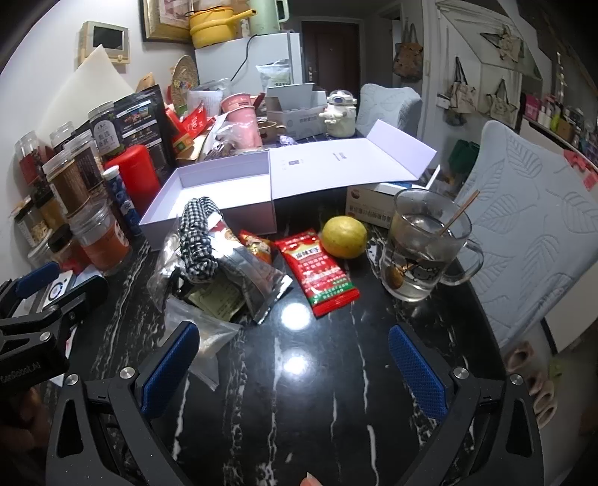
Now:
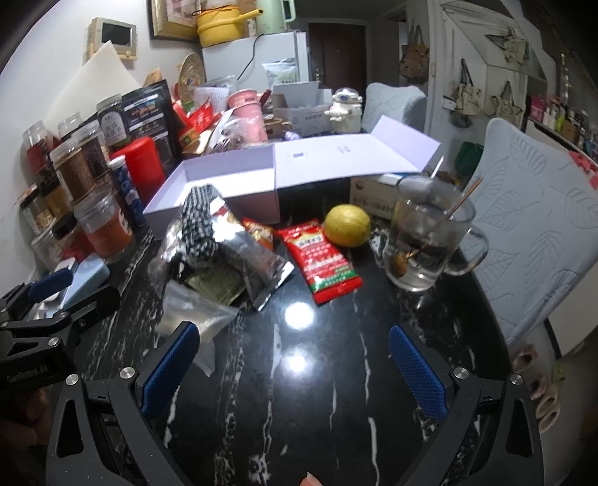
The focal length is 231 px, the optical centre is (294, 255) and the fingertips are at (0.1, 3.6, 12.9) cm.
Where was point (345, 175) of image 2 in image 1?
[341, 185]
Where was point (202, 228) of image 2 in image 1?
[201, 247]
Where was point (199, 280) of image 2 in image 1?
[199, 295]
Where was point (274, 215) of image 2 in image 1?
[271, 226]
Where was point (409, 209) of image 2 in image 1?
[406, 223]
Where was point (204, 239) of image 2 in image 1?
[203, 258]
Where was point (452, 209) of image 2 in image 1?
[449, 221]
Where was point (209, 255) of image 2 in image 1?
[209, 274]
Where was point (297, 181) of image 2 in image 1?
[293, 192]
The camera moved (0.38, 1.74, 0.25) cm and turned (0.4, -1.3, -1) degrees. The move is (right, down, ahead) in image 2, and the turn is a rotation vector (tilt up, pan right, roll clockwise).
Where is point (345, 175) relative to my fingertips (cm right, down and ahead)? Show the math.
Same point in image 1: (341, 185)
Lens distortion: too large to triangulate
Depth by eye ~ 30.3 cm
Right of the camera ~ 7.2 cm
Down from the camera ~ -11.1 cm
From the fingertips = (right, down, depth) - fingertips = (7.2, -11.1, 30.3) - (0.1, 3.6, 12.9) = (7.1, -14.7, 17.4) cm
Would closing now pinch that exact spot? no
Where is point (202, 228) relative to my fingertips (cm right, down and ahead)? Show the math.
Same point in image 1: (201, 247)
Lens distortion: too large to triangulate
Depth by eye ~ 20.2 cm
Right of the camera ~ -8.6 cm
Down from the camera ~ -2.5 cm
From the fingertips = (right, down, depth) - fingertips = (-8.6, -2.5, 20.2) - (0.1, 3.6, 12.9) = (-8.7, -6.1, 7.3) cm
Would closing now pinch that exact spot? no
